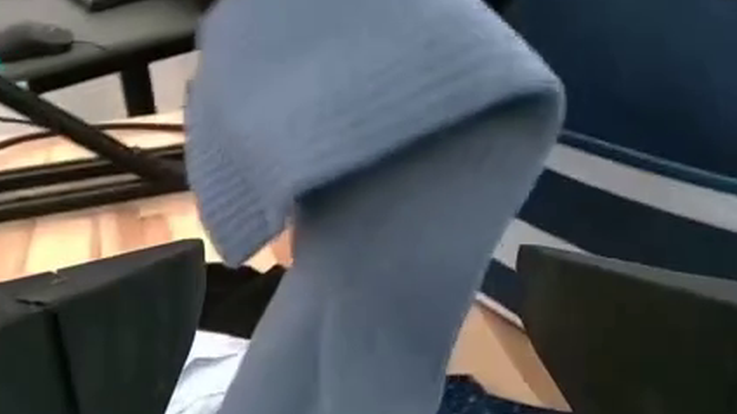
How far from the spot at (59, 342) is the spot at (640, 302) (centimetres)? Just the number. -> 7.4
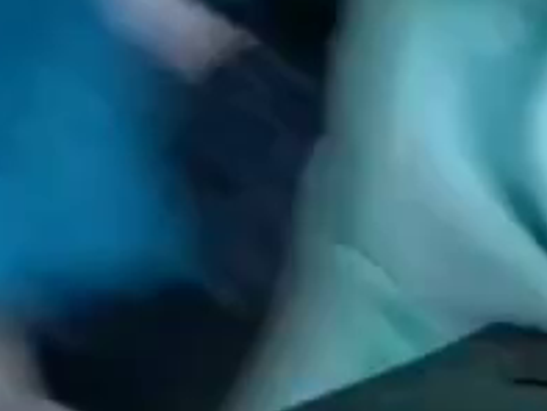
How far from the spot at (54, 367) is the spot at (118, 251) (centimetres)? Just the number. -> 3.4
